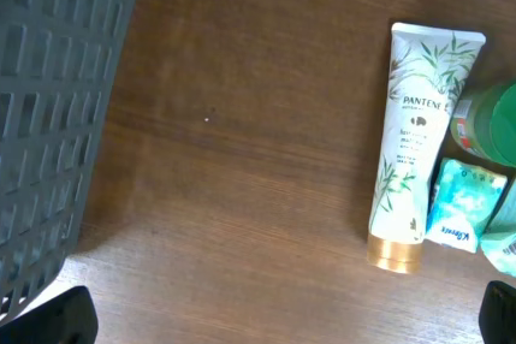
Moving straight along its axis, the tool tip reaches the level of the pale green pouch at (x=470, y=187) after 22.4 centimetres.
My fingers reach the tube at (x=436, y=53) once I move 12.1 centimetres to the right, 1.5 centimetres up and 26.5 centimetres forward.
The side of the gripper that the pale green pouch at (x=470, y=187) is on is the right.
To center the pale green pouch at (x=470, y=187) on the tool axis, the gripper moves 15.5 centimetres to the right and 9.0 centimetres down.
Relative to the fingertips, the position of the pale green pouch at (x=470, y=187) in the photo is higher.
